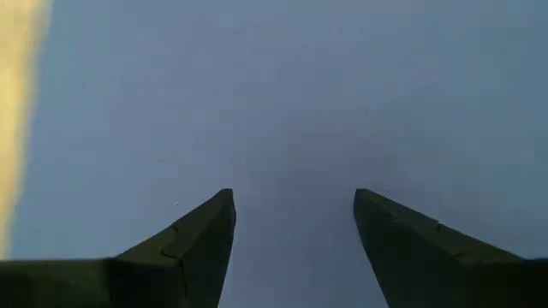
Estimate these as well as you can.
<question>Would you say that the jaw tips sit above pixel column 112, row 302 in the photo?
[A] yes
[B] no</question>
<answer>A</answer>
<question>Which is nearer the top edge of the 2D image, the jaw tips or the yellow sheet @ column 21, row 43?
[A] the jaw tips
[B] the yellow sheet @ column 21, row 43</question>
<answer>B</answer>
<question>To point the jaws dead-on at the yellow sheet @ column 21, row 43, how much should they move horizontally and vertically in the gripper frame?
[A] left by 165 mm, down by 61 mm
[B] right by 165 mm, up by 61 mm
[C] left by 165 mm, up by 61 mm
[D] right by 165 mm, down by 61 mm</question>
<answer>C</answer>
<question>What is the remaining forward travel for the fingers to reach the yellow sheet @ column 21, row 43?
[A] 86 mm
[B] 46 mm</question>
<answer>A</answer>
